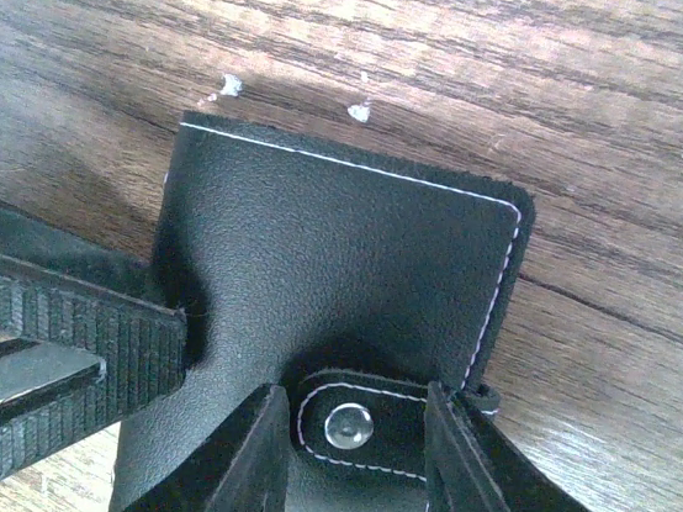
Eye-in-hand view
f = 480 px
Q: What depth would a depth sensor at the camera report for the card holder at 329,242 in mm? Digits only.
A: 93
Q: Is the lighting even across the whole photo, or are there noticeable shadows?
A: The lighting is uneven, with noticeable shadows around the gripper parts.
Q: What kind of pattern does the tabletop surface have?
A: Wood grain
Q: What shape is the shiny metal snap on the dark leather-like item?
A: Round
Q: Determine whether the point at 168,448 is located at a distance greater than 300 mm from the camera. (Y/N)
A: N
